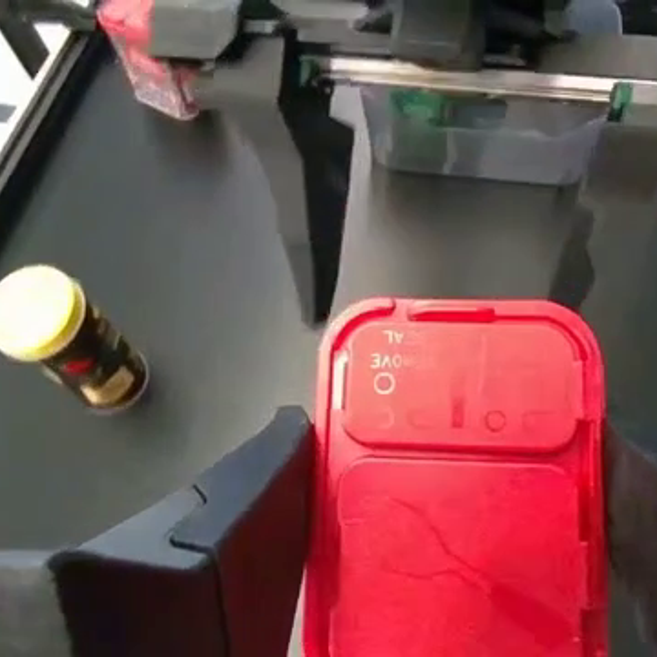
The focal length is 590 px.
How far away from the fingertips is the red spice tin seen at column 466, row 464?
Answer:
0.4 in
